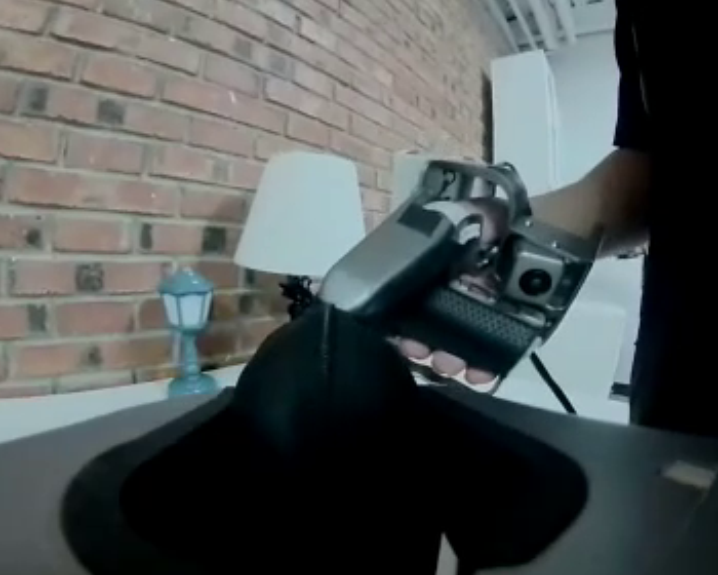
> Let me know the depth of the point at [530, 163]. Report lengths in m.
Roughly 1.216 meters.
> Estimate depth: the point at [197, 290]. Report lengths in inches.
Roughly 14.6 inches.
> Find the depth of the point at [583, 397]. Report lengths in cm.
Roughly 49.3 centimeters.
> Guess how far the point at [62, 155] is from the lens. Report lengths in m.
Roughly 0.267 meters.
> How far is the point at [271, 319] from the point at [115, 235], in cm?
Roughly 32.0 centimeters.
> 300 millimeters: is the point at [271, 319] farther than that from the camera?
Yes.
